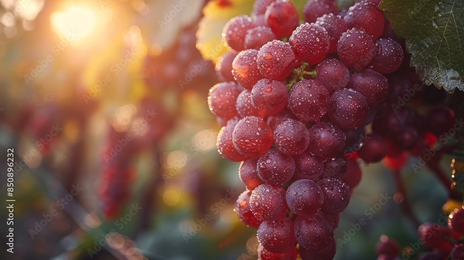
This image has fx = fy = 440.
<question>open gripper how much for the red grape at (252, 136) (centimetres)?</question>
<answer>1.9</answer>
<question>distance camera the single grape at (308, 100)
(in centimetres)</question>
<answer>20.1</answer>
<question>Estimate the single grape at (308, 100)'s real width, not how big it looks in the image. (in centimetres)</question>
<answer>2.0</answer>
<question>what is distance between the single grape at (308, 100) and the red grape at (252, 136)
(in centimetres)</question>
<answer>3.1</answer>
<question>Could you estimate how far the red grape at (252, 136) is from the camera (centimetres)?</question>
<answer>20.3</answer>
